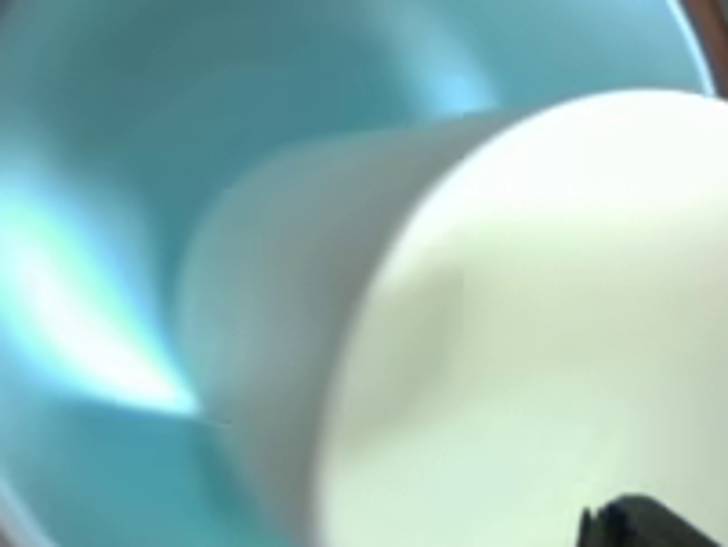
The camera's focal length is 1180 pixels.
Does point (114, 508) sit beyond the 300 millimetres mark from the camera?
No
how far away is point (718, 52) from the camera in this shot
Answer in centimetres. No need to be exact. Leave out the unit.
24
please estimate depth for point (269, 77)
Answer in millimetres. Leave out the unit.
187
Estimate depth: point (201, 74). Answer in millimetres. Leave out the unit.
180
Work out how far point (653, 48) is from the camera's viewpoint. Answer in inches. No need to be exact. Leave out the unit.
7
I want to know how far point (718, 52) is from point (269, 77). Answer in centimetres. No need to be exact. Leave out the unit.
10
